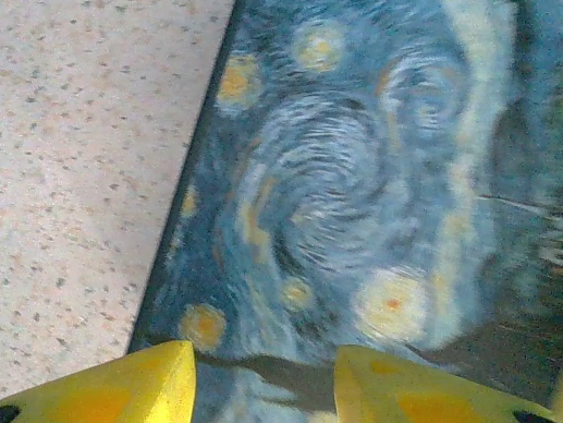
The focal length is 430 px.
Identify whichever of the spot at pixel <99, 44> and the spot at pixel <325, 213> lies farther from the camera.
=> the spot at pixel <99, 44>
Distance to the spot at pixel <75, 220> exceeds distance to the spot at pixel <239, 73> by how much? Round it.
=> about 0.07 m
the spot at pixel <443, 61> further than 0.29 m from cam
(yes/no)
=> no
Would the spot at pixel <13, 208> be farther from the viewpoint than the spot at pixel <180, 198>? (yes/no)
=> yes
